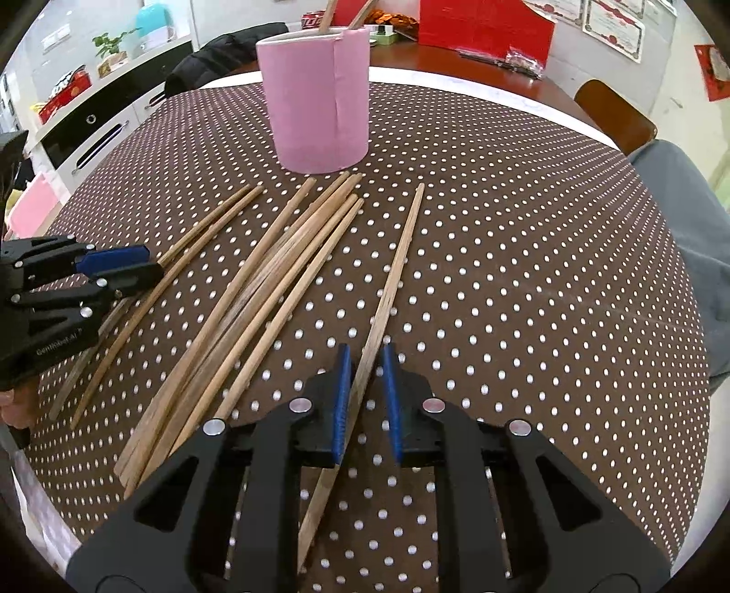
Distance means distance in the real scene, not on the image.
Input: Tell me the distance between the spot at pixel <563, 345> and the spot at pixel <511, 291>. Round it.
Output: ~5 cm
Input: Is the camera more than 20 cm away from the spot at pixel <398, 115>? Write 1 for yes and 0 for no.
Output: 1
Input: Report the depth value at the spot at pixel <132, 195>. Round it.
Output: ~21 cm
